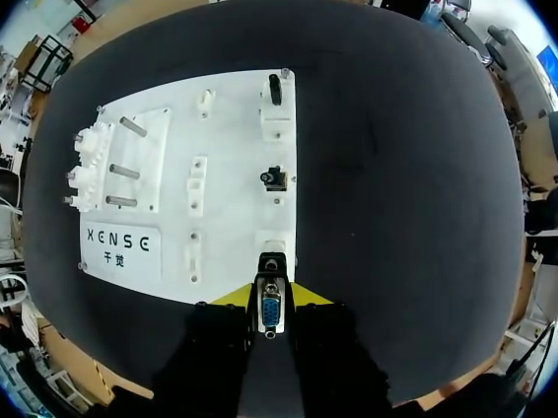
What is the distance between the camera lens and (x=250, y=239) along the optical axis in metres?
0.19

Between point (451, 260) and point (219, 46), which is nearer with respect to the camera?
point (451, 260)

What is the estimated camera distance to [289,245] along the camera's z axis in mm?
185

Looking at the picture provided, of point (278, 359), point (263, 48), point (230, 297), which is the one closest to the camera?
point (230, 297)

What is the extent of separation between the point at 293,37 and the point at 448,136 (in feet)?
0.80

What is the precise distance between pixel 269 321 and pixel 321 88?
0.23 metres

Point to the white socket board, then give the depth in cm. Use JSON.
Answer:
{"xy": [233, 138], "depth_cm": 19.3}

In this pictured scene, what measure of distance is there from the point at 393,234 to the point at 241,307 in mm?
174

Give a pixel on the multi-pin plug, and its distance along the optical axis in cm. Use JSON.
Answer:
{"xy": [270, 312], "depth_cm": 9.8}

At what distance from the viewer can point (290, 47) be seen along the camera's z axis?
21.0cm

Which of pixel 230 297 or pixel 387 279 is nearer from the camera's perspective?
pixel 230 297

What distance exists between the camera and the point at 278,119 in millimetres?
173

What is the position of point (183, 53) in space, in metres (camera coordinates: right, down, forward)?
(-0.137, -0.225, 0.216)

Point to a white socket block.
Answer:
[272, 245]

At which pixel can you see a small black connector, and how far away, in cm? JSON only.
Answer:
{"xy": [272, 177], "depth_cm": 16.1}

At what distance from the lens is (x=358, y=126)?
200mm

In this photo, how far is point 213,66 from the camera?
0.21m

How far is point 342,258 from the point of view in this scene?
7.52 inches

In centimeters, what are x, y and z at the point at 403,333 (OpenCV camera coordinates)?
(14.7, 14.7, 18.0)

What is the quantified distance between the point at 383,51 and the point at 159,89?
1.015ft

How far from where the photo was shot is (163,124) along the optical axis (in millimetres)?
192
